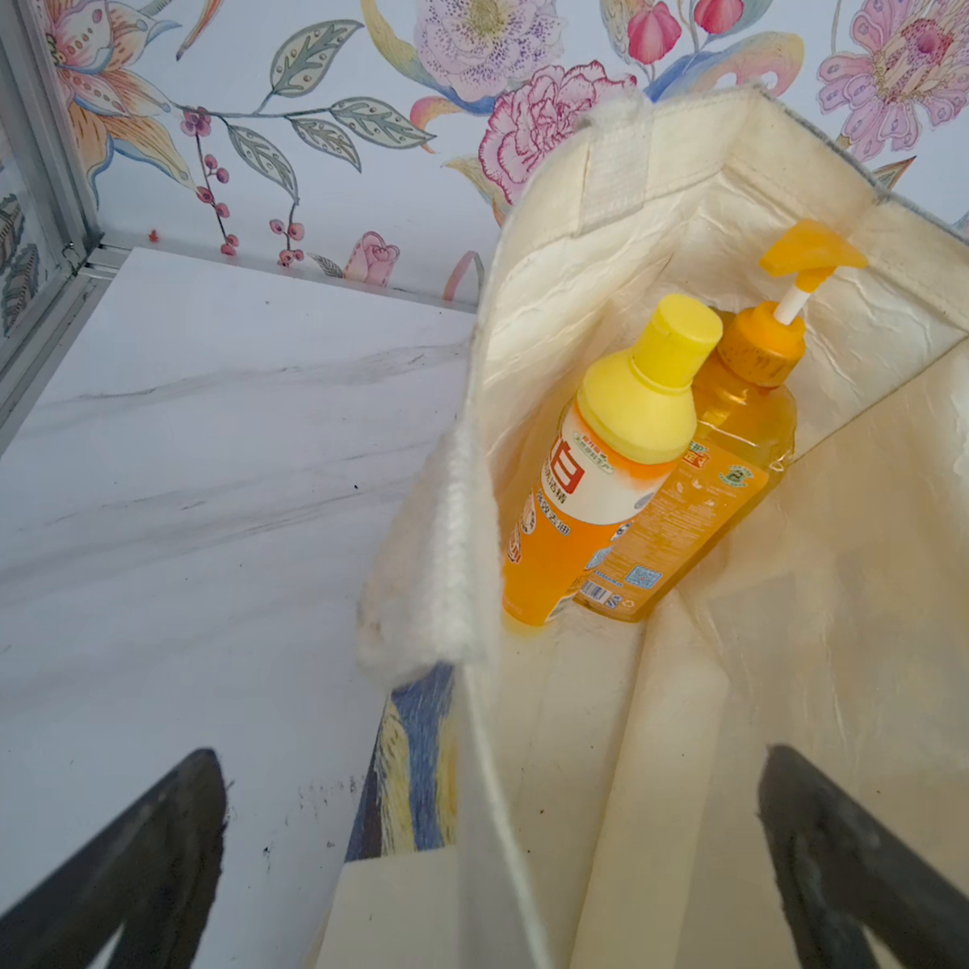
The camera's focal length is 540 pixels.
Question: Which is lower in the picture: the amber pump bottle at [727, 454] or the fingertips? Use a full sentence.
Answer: The fingertips are lower in the picture.

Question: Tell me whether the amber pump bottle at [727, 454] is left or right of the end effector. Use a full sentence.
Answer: Relative to the end effector, the amber pump bottle at [727, 454] falls on the right.

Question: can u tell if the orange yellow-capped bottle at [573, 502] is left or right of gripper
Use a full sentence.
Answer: Aligning the TCP with the orange yellow-capped bottle at [573, 502] requires a shift to the right.

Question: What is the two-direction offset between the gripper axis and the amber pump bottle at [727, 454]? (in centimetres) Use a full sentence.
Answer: The in-plane displacement from the gripper axis to the amber pump bottle at [727, 454] amounts to 11.2cm to the right and 2.4cm down.

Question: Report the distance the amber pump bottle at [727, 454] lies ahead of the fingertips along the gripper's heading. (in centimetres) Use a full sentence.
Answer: To be level with the amber pump bottle at [727, 454], the gripper must still advance 17.7cm.

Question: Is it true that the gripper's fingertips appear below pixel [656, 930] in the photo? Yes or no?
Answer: No.

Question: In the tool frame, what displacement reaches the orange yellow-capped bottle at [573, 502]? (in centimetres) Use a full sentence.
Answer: Measured from the fingertips in the tool frame, the orange yellow-capped bottle at [573, 502] lies 3.7cm to the right, 4.0cm down and 16.1cm forward.

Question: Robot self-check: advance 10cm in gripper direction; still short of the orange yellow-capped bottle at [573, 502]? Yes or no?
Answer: Yes

